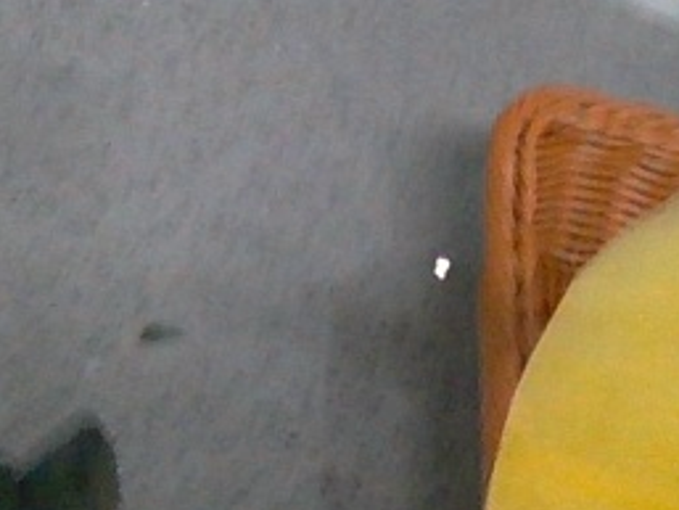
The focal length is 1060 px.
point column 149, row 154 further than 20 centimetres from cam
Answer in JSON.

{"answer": true}

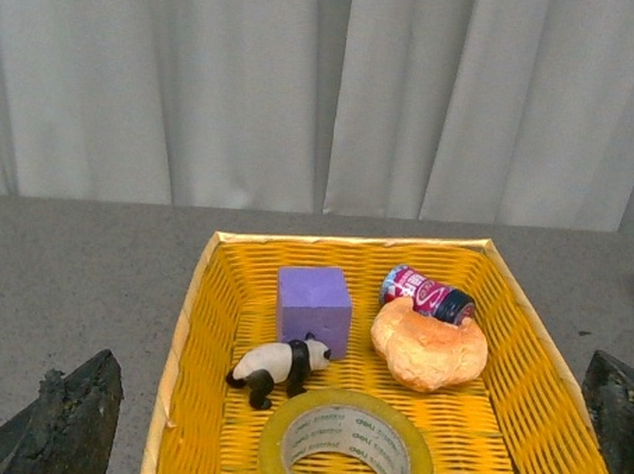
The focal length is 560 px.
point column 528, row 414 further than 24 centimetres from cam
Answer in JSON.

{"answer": true}

